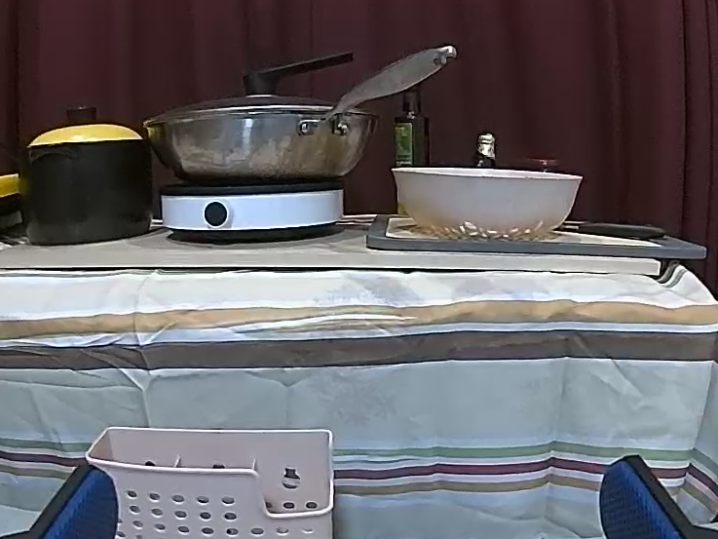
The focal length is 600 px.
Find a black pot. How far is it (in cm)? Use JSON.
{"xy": [90, 174], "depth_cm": 76.0}
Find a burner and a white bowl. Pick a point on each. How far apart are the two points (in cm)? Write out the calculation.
Burner: at (290, 211), depth: about 72.0 cm
White bowl: at (447, 202), depth: about 64.8 cm
Offset in the image plane: about 18.1 cm
Depth offset = 72.0 - 64.8 = 7.2 cm
Total distance = sqrt(offset in the image plane^2 + depth offset^2) = sqrt(18.1^2 + 7.2^2) = 19.5 cm
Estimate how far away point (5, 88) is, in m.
1.056
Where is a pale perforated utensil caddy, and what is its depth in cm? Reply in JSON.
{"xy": [225, 519], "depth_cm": 41.0}
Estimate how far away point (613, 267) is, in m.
0.626
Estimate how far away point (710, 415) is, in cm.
55.8
